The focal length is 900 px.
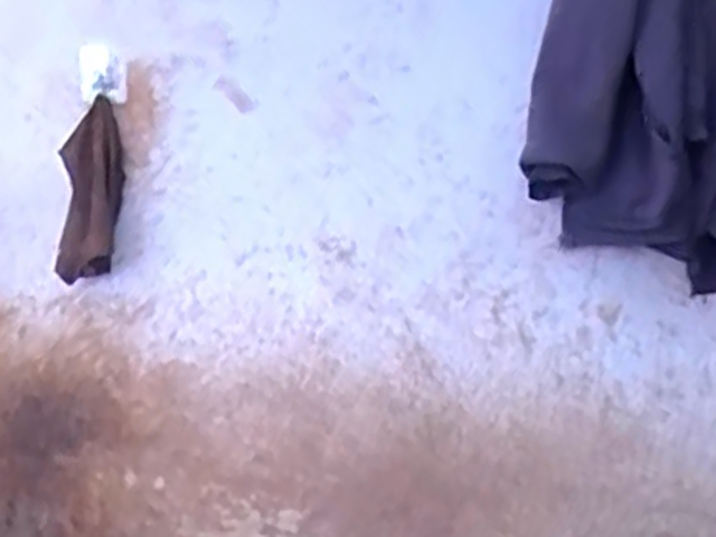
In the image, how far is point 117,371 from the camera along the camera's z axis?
5.123 feet

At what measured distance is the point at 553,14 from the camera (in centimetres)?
126.9

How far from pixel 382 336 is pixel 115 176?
0.511 metres

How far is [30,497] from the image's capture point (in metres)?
1.597

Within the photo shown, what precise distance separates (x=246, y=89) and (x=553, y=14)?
49.7cm

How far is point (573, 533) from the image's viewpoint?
1472 millimetres

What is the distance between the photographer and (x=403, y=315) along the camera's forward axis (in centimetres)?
145.4

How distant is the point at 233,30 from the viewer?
141.9cm

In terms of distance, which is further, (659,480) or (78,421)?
(78,421)

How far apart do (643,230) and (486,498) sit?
0.499 metres

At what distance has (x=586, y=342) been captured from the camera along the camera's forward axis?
1.475m

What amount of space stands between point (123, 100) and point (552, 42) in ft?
2.257

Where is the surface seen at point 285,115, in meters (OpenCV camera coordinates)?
(-0.119, -0.248, 1.463)

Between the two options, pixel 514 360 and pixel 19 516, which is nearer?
pixel 514 360

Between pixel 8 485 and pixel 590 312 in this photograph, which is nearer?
pixel 590 312

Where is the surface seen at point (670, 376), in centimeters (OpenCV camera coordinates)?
(48.1, 16.7, 140.1)

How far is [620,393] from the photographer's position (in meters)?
1.419

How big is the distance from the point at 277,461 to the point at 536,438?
438mm

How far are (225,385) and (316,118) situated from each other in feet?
1.549

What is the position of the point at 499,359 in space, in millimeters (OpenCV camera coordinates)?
(225, 144, 1439)

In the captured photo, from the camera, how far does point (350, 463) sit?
1.512 metres
